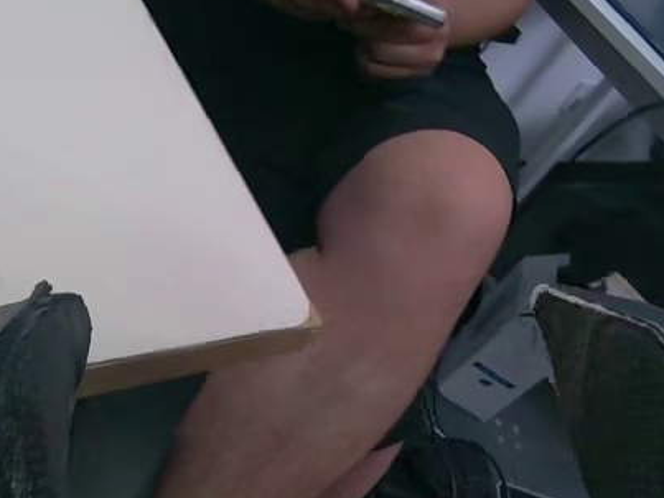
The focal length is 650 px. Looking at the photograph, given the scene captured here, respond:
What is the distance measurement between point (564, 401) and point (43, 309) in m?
0.077

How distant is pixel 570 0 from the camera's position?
2.527 feet

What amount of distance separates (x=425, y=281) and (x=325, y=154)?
159 mm

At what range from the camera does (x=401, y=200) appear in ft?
1.560

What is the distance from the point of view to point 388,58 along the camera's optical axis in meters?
0.533

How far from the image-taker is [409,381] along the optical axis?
0.468 m

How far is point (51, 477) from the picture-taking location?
0.077 meters

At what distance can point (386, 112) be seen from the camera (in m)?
0.546

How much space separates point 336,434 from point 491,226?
0.610 feet

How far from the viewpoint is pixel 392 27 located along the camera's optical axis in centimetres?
50.8

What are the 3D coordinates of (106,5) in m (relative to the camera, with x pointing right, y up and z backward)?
(-0.102, 0.110, -0.292)

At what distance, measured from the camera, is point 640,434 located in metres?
0.078

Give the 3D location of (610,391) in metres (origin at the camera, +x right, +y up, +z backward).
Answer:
(0.035, -0.018, -0.084)

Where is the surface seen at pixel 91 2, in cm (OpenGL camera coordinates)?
(-10.8, 11.0, -28.7)

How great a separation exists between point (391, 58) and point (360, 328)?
221 millimetres

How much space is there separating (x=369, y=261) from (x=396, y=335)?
0.056 metres

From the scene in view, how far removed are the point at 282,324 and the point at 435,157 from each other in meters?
0.309

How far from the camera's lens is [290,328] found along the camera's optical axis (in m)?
0.212

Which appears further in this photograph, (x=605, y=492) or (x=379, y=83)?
(x=379, y=83)
